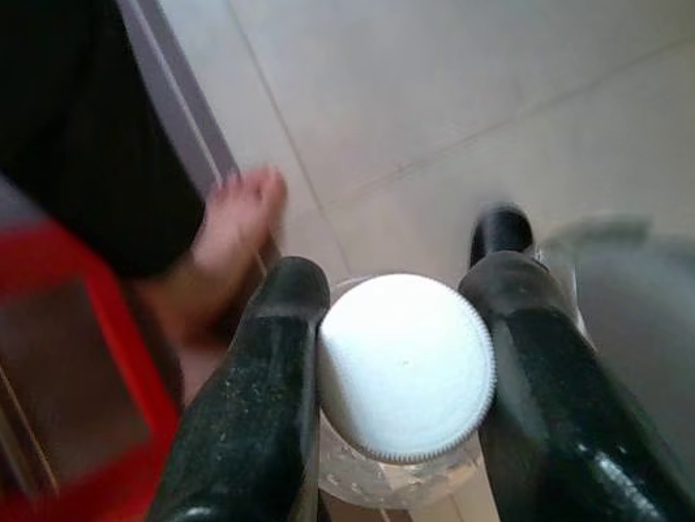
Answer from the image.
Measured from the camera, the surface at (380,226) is 628 mm away.
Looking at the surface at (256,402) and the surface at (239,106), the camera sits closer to the surface at (256,402).
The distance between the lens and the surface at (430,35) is 614 mm.
